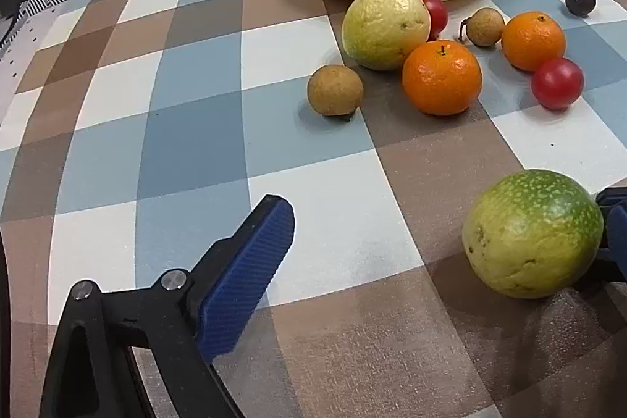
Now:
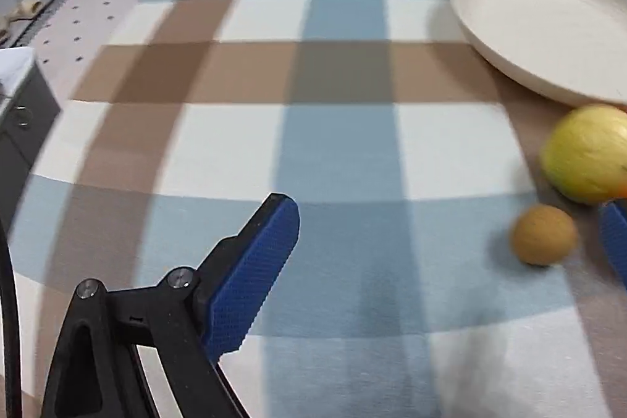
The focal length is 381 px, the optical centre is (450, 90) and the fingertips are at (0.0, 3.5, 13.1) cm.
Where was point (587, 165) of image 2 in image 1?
[369, 31]
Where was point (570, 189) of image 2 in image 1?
[367, 58]
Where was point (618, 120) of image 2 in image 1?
out of view
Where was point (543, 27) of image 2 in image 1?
out of view
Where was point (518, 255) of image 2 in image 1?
[315, 108]
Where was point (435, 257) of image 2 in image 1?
[256, 124]
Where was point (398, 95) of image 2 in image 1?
[245, 25]
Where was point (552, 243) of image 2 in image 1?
[332, 89]
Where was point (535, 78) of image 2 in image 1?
out of view
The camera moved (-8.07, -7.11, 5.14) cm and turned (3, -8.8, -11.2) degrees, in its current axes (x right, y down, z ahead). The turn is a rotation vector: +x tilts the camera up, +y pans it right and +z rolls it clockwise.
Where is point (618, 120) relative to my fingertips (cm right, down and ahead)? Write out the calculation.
In image 1: out of view, so can't triangulate
Depth ≈ 19.5 cm
Right of the camera ≈ 9.3 cm
Down from the camera ≈ 1.6 cm
Offset = (right, down, depth) − fingertips = (9.3, 1.6, 19.5) − (0.0, 3.5, 13.1) = (9.3, -1.9, 6.4) cm
If I closed now, would that point be between the fingertips? no
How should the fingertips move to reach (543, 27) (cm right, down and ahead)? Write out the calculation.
In image 1: out of view, so can't triangulate
Depth ≈ 35.3 cm
Right of the camera ≈ 9.0 cm
Down from the camera ≈ -6.0 cm
Offset = (right, down, depth) − fingertips = (9.0, -6.0, 35.3) − (0.0, 3.5, 13.1) = (9.0, -9.5, 22.2) cm
If I closed now, would that point be between the fingertips? no
